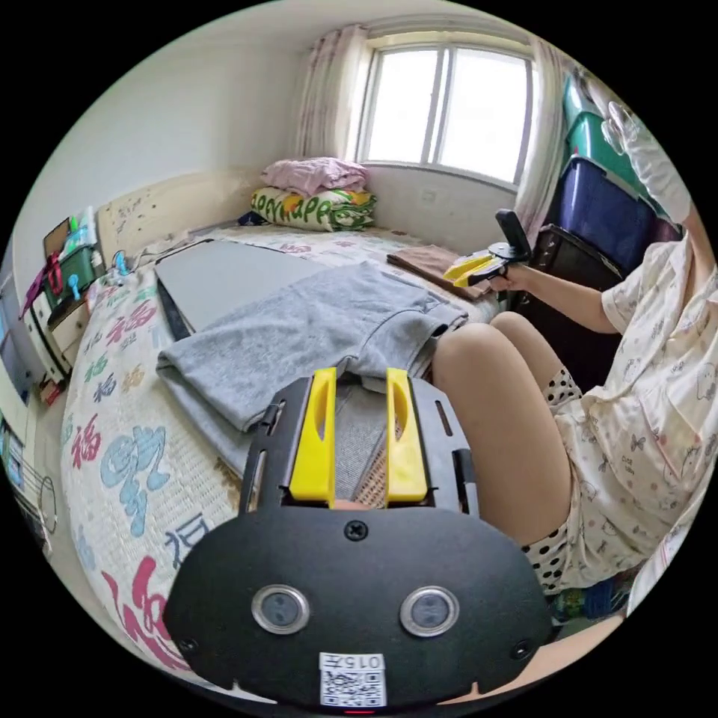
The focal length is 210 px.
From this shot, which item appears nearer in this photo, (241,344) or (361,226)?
(241,344)

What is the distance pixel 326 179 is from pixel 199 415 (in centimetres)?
213.1

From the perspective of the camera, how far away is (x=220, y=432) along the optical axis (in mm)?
326

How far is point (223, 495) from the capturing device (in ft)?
0.872

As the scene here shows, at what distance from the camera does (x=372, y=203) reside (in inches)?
76.43

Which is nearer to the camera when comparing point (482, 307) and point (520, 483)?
point (520, 483)

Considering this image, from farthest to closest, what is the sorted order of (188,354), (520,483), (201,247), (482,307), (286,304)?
(201,247), (482,307), (286,304), (188,354), (520,483)

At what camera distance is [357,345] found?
16.28 inches

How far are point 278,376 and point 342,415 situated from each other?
0.462 feet

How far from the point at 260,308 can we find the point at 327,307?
199 millimetres

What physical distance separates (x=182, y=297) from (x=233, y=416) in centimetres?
73.4

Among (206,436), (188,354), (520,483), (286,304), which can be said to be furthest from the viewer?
(286,304)

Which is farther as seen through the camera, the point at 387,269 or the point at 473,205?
the point at 473,205

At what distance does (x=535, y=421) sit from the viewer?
0.279 meters

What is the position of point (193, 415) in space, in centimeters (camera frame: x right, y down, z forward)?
(-34.1, 10.0, 33.9)

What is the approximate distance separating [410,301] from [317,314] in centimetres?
28.8

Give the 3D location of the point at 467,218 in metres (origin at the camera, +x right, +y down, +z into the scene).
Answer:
(1.021, -1.405, 1.555)

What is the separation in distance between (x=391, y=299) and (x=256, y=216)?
254.8 cm

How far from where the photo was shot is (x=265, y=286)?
71.8cm

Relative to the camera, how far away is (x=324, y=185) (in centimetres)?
151.2

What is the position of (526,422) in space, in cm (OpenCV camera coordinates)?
(28.4, 9.7, 28.4)

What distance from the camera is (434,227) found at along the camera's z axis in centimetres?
181.3

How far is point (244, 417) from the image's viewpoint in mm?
312
